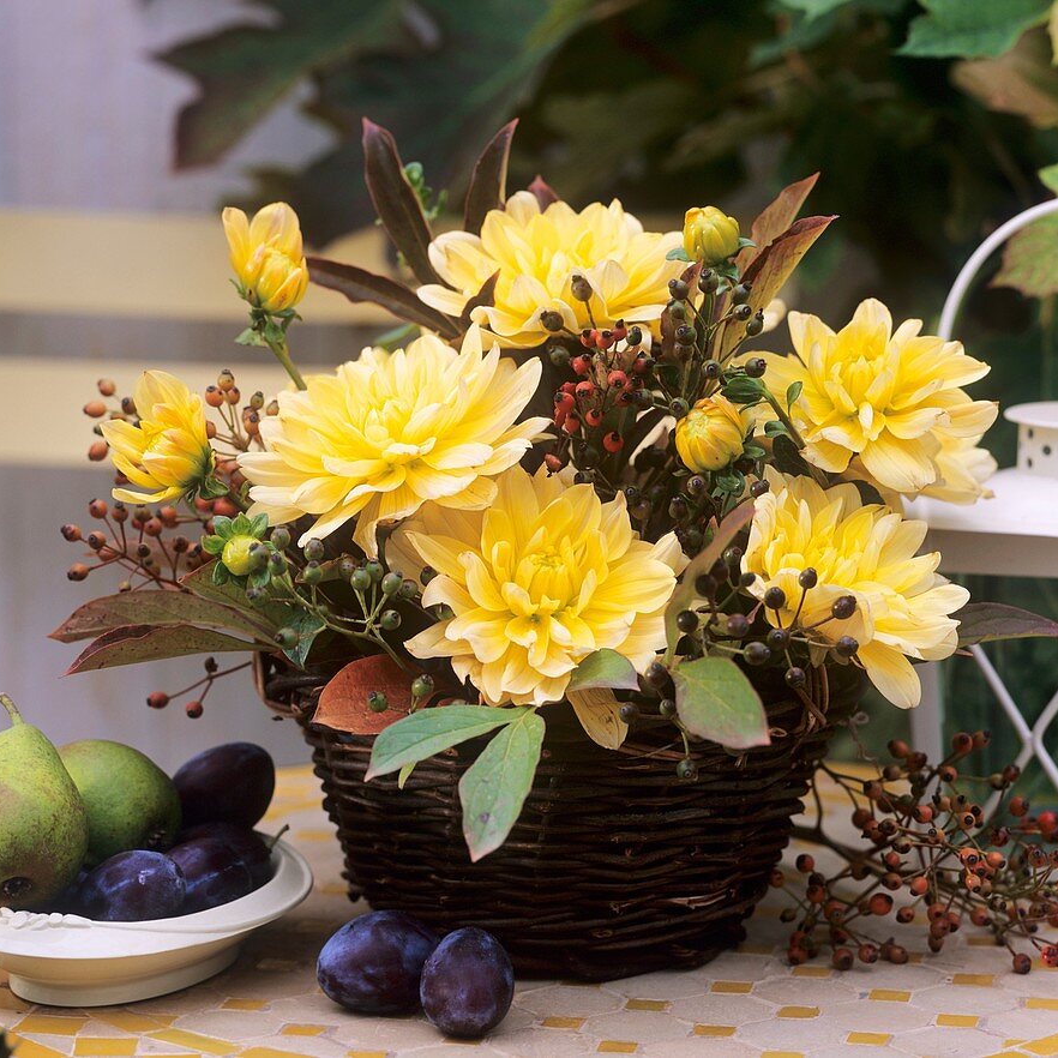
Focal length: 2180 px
the plum on table at (376, 963), width
Tell me briefly. Around 4.5 centimetres, I'd say.
So how far away from us is the green pear at (18, 817) in this picture? Tell me briefly. 91.1 centimetres from the camera.
